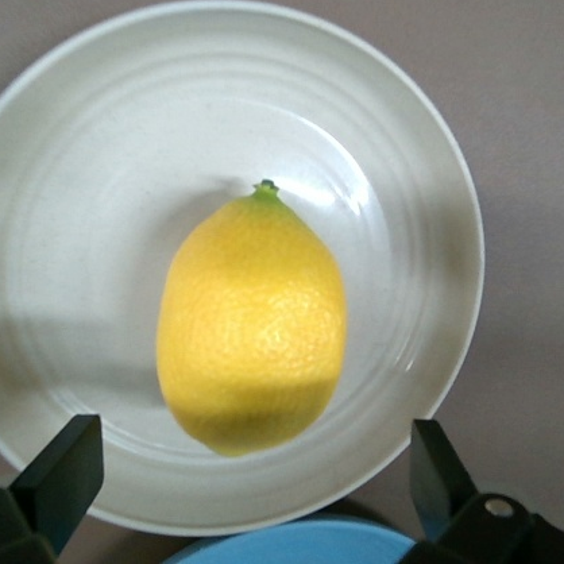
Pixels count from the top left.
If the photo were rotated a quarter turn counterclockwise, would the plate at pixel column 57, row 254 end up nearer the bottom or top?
bottom
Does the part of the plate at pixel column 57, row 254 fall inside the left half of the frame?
yes
